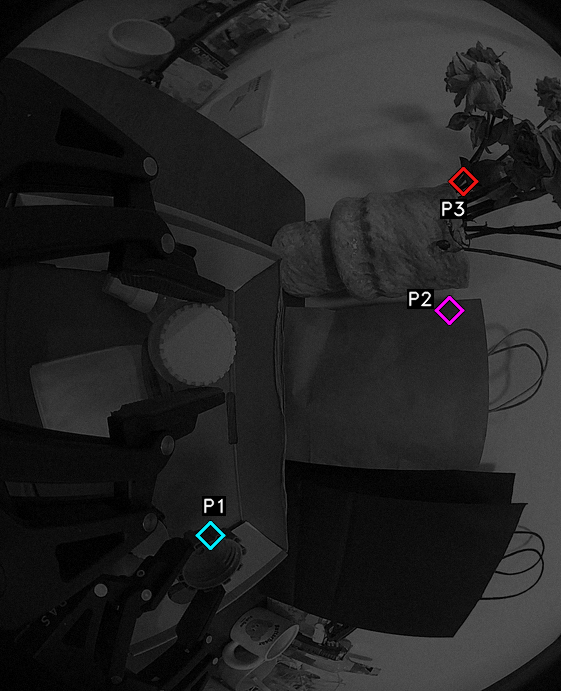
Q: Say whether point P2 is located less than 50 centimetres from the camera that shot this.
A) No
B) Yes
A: B
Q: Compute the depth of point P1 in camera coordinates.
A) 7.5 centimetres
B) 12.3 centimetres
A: B
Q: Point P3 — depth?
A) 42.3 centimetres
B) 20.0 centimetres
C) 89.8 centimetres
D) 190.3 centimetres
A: B
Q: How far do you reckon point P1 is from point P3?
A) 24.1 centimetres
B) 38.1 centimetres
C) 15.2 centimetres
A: B
